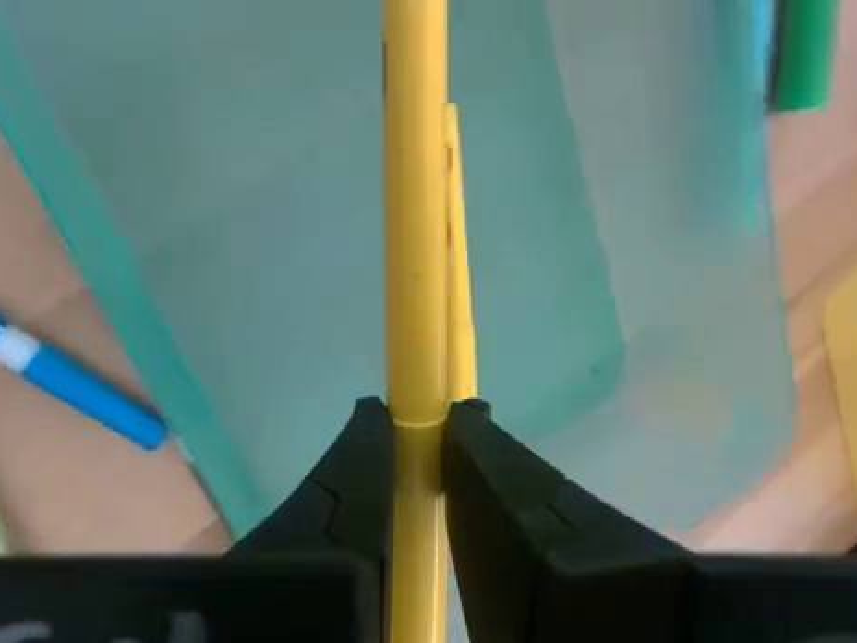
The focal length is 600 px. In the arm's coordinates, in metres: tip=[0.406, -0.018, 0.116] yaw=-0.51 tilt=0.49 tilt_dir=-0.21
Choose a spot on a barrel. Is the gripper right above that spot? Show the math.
Barrel: at (416, 392)
Spot straight below the gripper: (237, 324)
Gap right in the picture ~ -0.004 m
Gap up in the picture ~ 0.011 m (as if seen from straight overhead; perspective puts the point's pixel below the landing spot)
Picture right, in the arm's axes = (cos(yaw), sin(yaw)) = (cos(-0.51), sin(-0.51)) = (0.873, -0.488)
Picture up, in the arm's axes = (-sin(yaw), cos(yaw)) = (0.488, 0.873)
Move = gap right * picture right + gap up * picture up = -0.004 * (0.873, -0.488) + 0.011 * (0.488, 0.873) = (0.002, 0.012) m
Goal = tip + move = (0.406, -0.018) + (0.002, 0.012) = (0.408, -0.006) m
Length of the move = sqrt(0.002**2 + 0.012**2) = 0.012 m
Lined up (within 0.02 m)? 0.012 < 0.02, so yes
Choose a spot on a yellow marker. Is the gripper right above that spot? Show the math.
Yellow marker: at (416, 220)
Spot straight below the gripper: (237, 324)
Gap right in the picture ~ -0.004 m
Gap up in the picture ~ 0.038 m
Picture right, in the arm's axes = (cos(yaw), sin(yaw)) = (cos(-0.51), sin(-0.51)) = (0.873, -0.488)
Picture up, in the arm's axes = (-sin(yaw), cos(yaw)) = (0.488, 0.873)
Move = gap right * picture right + gap up * picture up = -0.004 * (0.873, -0.488) + 0.038 * (0.488, 0.873) = (0.015, 0.035) m
Goal = tip + move = (0.406, -0.018) + (0.015, 0.035) = (0.421, 0.017) m
Length of the move = sqrt(0.015**2 + 0.035**2) = 0.038 m
Lined up (within 0.02 m)? 0.038 >= 0.02, so no
